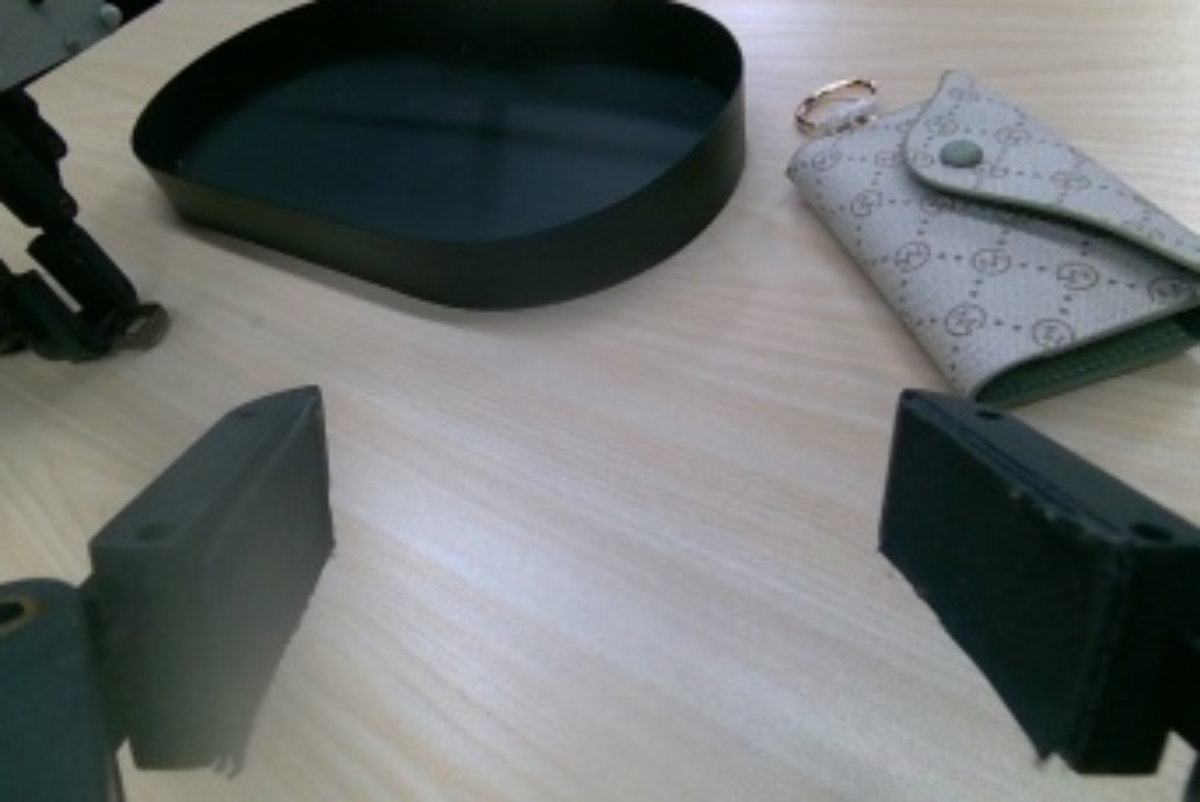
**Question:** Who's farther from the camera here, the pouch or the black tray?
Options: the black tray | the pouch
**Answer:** the black tray

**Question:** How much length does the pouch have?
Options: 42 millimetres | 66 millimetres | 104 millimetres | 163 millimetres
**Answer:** 104 millimetres

